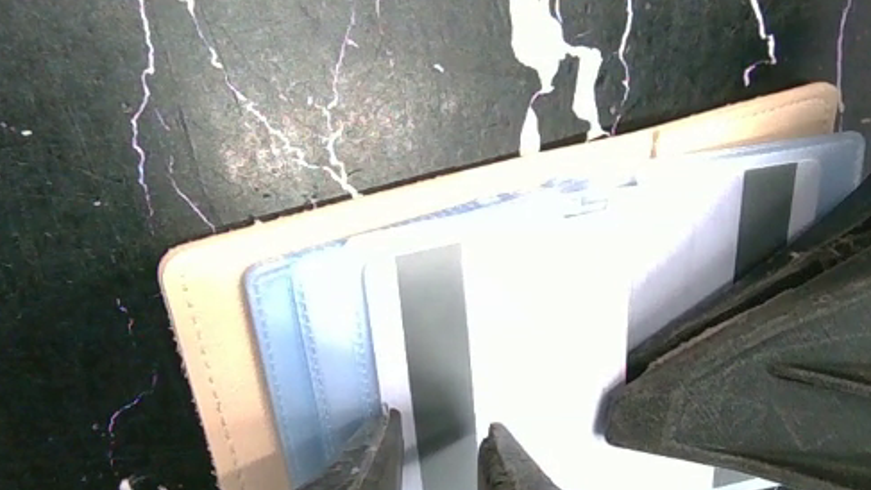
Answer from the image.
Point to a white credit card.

column 542, row 317

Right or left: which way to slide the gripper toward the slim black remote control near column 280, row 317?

Slim black remote control not visible

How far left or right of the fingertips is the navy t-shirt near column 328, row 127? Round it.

Navy t-shirt not found

